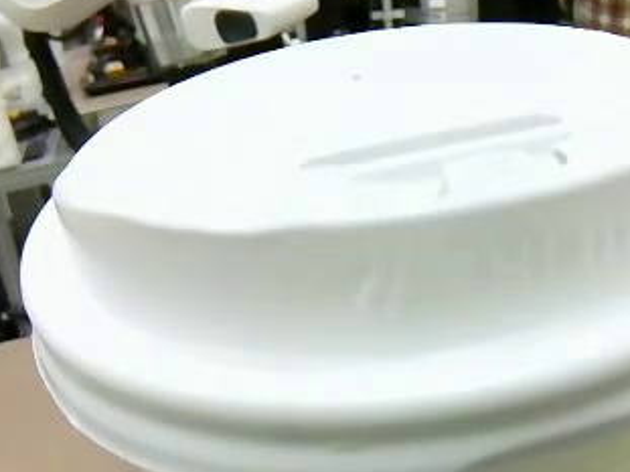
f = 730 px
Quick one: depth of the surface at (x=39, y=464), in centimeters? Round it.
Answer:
That's 69 cm.
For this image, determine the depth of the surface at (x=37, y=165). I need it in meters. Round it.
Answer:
I'd estimate 2.04 m.
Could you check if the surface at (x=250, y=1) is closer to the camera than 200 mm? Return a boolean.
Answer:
False
